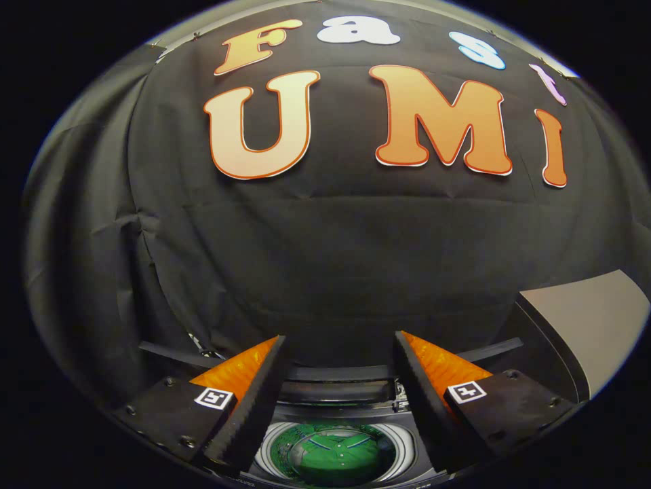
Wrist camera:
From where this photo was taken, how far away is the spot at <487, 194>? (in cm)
The depth is 42.0 cm.
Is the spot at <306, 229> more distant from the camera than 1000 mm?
Nope.
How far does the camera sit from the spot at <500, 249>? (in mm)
About 461 mm.
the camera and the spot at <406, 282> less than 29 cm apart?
Nope.
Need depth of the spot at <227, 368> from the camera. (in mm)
That's 97 mm.
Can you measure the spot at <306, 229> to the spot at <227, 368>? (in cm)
Roughly 44.0 cm.
